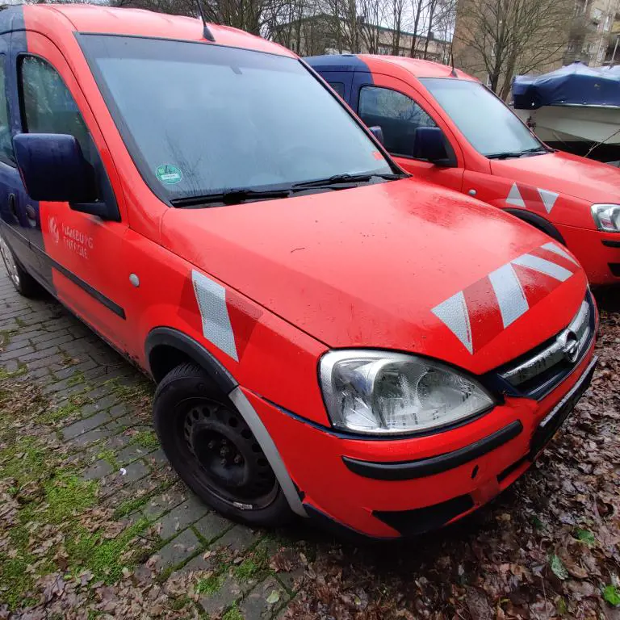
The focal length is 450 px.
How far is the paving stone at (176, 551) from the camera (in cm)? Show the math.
Edge pixels: (159, 566), (197, 536)
Real size ≈ 20.4 cm
Size in the image = √((197 − 159)² + (566 − 536)²) = 48 px
Distance from the camera = focal length × real size ÷ size in the image = 450 × 20.4 ÷ 48 = 191.2 cm
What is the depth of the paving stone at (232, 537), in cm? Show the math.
Edge pixels: (214, 532), (261, 538)
Real size ≈ 20.5 cm
Size in the image = √((261 − 214)² + (538 − 532)²) = 47 px
Distance from the camera = focal length × real size ÷ size in the image = 450 × 20.5 ÷ 47 = 196.3 cm
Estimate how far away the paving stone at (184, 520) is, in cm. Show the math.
Edge pixels: (160, 535), (202, 505)
Real size ≈ 23.7 cm
Size in the image = √((202 − 160)² + (535 − 505)²) = 52 px
Distance from the camera = focal length × real size ÷ size in the image = 450 × 23.7 ÷ 52 = 205.1 cm
